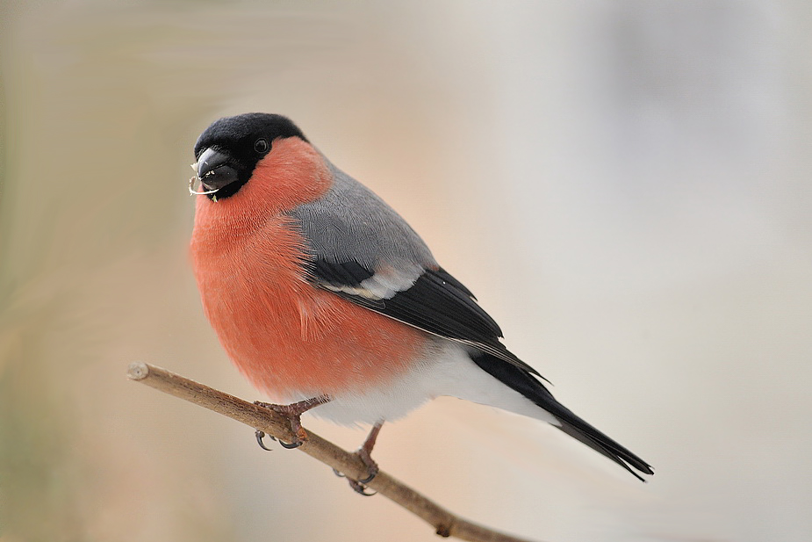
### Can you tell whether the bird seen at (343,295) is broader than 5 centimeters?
yes

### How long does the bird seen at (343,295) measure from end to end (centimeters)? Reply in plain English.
My estimate is 14.6 centimeters.

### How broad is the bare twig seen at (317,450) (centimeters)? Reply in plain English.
0.5 centimeters wide.

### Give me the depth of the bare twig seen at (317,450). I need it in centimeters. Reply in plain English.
29.4 centimeters, roughly.

